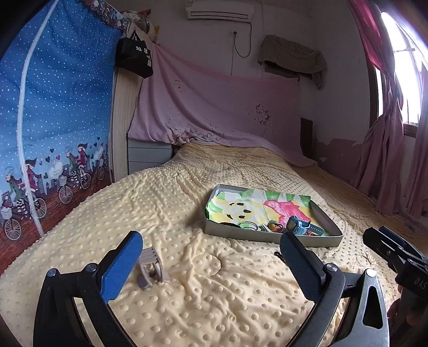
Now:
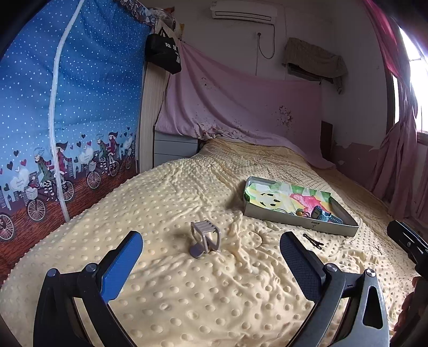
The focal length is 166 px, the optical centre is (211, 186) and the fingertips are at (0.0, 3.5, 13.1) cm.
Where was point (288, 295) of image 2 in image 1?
[245, 336]
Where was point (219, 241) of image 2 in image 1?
[163, 273]
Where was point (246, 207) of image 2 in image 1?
[206, 225]
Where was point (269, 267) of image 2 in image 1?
[223, 303]
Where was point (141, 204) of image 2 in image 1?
[94, 226]
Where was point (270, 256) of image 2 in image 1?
[226, 288]
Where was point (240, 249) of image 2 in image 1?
[191, 279]
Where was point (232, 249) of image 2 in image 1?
[182, 279]
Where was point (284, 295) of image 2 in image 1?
[239, 336]
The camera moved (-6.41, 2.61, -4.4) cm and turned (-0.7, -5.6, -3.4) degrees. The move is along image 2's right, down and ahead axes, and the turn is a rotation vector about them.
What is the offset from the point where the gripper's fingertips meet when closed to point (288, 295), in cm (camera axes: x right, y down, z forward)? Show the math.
Same point in image 1: (245, 336)
Lens distortion: too large to triangulate
Depth by eye ~ 17.4 cm
Right of the camera ~ 10.8 cm
Down from the camera ~ 15.3 cm
Offset = (right, down, depth) - fingertips = (10.8, 15.3, 17.4) - (0.0, 3.5, 13.1) = (10.8, 11.8, 4.3) cm
Between the fingers? no
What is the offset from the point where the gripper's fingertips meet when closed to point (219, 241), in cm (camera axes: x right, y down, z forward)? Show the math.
Same point in image 1: (163, 273)
Lens distortion: too large to triangulate
Depth by eye ~ 24.4 cm
Right of the camera ~ 1.2 cm
Down from the camera ~ 8.6 cm
Offset = (right, down, depth) - fingertips = (1.2, 8.6, 24.4) - (0.0, 3.5, 13.1) = (1.2, 5.1, 11.3) cm
Between the fingers? no
